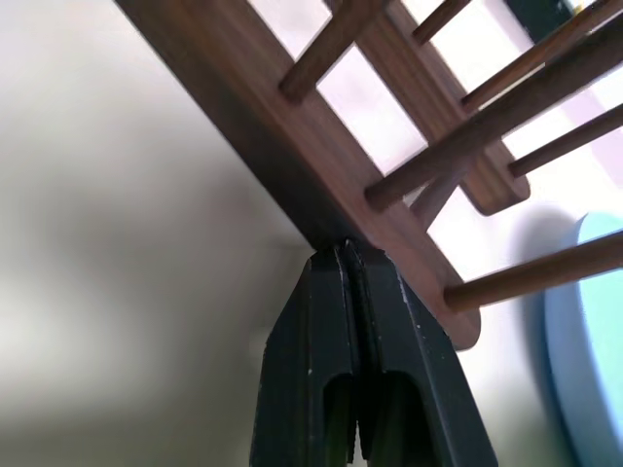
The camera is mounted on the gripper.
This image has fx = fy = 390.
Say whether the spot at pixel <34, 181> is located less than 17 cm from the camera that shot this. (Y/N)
Y.

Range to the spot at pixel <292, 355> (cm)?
6.2

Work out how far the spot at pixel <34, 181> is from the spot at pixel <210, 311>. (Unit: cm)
4.6

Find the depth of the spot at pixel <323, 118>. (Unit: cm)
9.9

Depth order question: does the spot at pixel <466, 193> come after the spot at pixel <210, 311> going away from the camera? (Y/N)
Y.

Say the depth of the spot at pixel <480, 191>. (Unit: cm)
17.3

